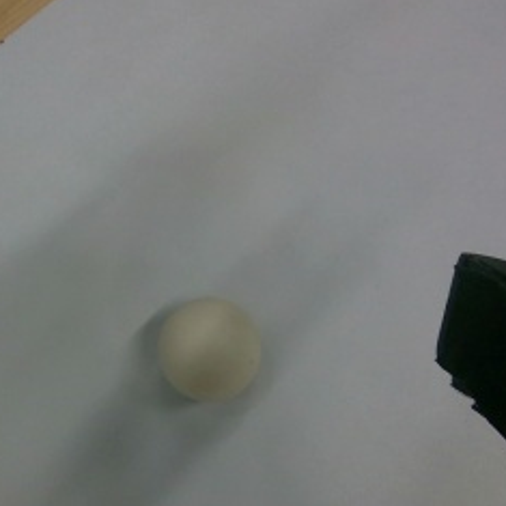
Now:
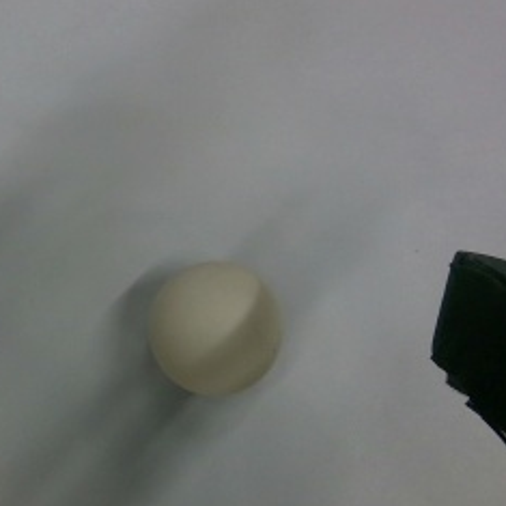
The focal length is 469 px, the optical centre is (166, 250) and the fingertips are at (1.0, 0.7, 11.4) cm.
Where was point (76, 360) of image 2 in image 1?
[99, 382]
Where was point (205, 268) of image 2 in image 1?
[200, 301]
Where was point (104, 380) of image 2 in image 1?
[122, 397]
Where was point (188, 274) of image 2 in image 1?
[186, 307]
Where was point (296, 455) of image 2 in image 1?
[284, 456]
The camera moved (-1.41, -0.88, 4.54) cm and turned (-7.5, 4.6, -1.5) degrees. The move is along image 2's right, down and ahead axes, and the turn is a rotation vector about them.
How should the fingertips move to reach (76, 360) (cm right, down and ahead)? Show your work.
Same point in image 1: (99, 382)
Lens distortion: small
Corrected for the turn = (99, 382) rotated by (7.5, -4.6, 1.5) degrees = (60, 317)
Parallax in y = 317 - 360 = -43 px
Pixels from centre = 317 - 250 = 67 px
Depth = (focal length * move down - pixels from centre * move ahead) / parallax = (469 * (-0.88) - 67 * 4.54) / (-43) = (-412.72 - 304.18) / (-43) = -716.9 / (-43) = 16.7 cm
Right of the camera = (x - centre x) * depth / focal length = (76 - 166) * 16.7 / 469 = -3.2 cm
Down from the camera = (y - centre y) * depth / focal length = (360 - 250) * 16.7 / 469 = 3.9 cm
From the fingertips = (right, down, depth) - fingertips = (-3.2, 3.9, 16.7) - (1.0, 0.7, 11.4) = (-4.2, 3.2, 5.3) cm
Would closing now pinch that exact spot? no
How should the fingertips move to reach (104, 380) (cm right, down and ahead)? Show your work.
Same point in image 1: (122, 397)
Lens distortion: small
Corrected for the turn = (122, 397) rotated by (7.5, -4.6, 1.5) degrees = (83, 331)
Parallax in y = 331 - 380 = -49 px
Pixels from centre = 331 - 250 = 81 px
Depth = (focal length * move down - pixels from centre * move ahead) / parallax = (469 * (-0.88) - 81 * 4.54) / (-49) = (-412.72 - 367.74) / (-49) = -780.46 / (-49) = 15.9 cm
Right of the camera = (x - centre x) * depth / focal length = (104 - 166) * 15.9 / 469 = -2.1 cm
Down from the camera = (y - centre y) * depth / focal length = (380 - 250) * 15.9 / 469 = 4.4 cm
From the fingertips = (right, down, depth) - fingertips = (-2.1, 4.4, 15.9) - (1.0, 0.7, 11.4) = (-3.1, 3.7, 4.5) cm
Would closing now pinch that exact spot? no
